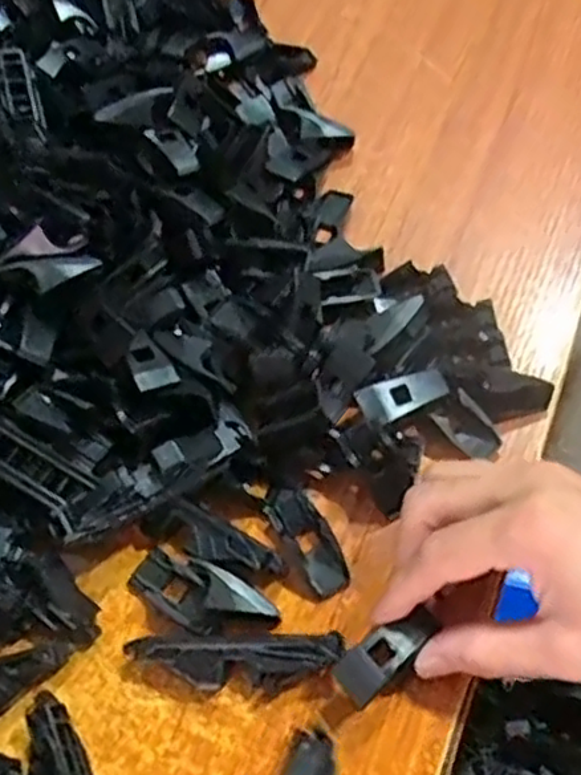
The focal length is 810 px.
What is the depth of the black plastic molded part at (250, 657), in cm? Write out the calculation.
Opposite edges: (124, 653), (345, 649)
Physical span ≈ 8.1 cm
Span in the image = √((345 - 124)² + (653 - 649)²) = 221 px
Distance from the camera = focal length · physical span / span in the image = 810 · 8.1 / 221 = 29.7 cm
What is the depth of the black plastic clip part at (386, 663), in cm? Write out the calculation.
Opposite edges: (341, 690), (432, 615)
Physical span ≈ 4.2 cm
Span in the image = √((432 - 341)² + (690 - 615)²) = 118 px
Distance from the camera = focal length · physical span / span in the image = 810 · 4.2 / 118 = 28.8 cm
